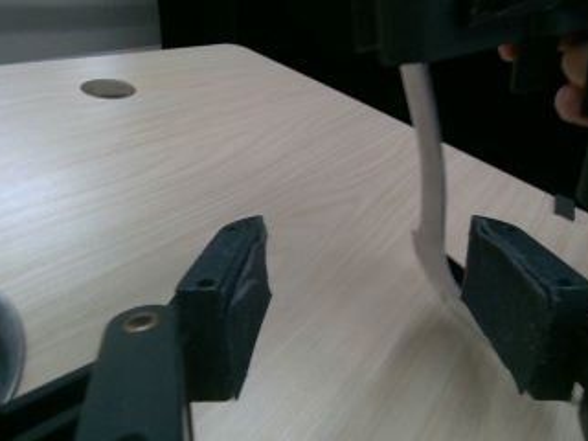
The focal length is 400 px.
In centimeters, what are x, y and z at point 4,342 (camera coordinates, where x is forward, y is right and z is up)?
(19.0, -13.0, -5.5)

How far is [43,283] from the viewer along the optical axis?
0.728 feet

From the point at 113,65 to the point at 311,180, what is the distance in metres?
0.287

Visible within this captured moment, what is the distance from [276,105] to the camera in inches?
18.03

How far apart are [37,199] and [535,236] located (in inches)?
15.47

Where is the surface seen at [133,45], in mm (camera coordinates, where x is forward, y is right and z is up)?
(1529, -595, 656)

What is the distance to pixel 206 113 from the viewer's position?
1.353ft

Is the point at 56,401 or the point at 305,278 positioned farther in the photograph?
the point at 305,278

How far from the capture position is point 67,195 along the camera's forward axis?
0.919ft

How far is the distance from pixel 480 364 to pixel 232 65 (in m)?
0.465

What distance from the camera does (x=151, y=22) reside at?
1545mm

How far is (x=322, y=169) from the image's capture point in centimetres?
36.4

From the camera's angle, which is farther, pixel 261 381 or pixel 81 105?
pixel 81 105

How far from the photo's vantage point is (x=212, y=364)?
75 millimetres

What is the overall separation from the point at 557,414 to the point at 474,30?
214 mm

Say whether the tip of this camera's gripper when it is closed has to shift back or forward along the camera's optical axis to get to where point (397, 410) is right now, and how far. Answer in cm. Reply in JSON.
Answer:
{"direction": "forward", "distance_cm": 8.4}

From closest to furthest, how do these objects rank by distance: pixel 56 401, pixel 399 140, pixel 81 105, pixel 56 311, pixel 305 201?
pixel 56 401 < pixel 56 311 < pixel 305 201 < pixel 81 105 < pixel 399 140

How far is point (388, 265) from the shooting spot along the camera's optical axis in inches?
10.94

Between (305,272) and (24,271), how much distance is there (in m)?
0.157

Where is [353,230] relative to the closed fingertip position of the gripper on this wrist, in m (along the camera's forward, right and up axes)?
(0.191, 0.026, -0.001)

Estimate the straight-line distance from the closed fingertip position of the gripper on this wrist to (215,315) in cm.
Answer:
5.3

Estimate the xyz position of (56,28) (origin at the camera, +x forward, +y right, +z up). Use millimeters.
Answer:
(1317, -749, 609)

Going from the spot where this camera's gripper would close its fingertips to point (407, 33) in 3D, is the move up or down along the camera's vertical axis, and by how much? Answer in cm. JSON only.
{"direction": "up", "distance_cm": 5.2}

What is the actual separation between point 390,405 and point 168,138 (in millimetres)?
280

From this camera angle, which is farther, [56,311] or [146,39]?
[146,39]

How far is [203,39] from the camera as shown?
129.7 centimetres

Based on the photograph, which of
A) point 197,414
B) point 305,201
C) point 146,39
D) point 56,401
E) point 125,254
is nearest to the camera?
point 56,401
